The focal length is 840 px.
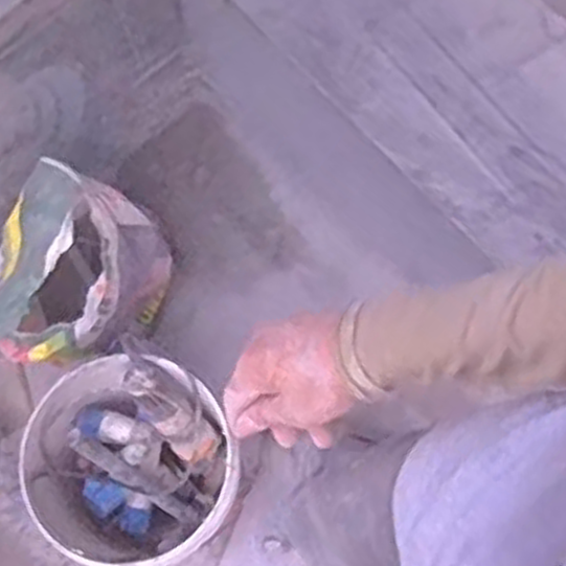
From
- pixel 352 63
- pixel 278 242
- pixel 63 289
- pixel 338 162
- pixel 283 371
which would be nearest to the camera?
pixel 283 371

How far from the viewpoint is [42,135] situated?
4.669 ft

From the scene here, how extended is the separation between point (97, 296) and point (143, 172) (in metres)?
0.420

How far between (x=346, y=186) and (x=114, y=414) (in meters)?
0.513

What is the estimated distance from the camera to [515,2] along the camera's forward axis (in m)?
1.534

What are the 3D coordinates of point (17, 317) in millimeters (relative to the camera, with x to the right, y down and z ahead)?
(-397, 52, 1234)

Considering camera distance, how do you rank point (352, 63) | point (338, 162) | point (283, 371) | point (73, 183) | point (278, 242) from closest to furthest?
1. point (283, 371)
2. point (352, 63)
3. point (73, 183)
4. point (338, 162)
5. point (278, 242)

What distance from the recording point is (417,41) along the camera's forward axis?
1062mm

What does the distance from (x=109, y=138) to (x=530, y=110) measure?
2.599ft

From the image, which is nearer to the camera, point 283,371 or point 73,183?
point 283,371

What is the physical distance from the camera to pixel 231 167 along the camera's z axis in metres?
1.648

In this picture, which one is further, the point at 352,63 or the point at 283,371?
the point at 352,63

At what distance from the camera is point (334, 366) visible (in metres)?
0.536

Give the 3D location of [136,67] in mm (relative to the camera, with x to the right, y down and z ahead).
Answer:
(-253, -364, 1487)

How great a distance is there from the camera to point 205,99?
1.627 m

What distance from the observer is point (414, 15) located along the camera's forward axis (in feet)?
3.548

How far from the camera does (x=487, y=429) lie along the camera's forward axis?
0.552 m

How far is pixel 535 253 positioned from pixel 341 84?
0.311 metres

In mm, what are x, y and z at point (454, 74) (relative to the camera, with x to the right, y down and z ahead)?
(202, -242, 1047)

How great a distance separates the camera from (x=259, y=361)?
0.564 metres

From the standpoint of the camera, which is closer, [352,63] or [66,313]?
[352,63]

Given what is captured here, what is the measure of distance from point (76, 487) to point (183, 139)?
0.694 metres

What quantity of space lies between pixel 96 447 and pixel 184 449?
0.501 ft
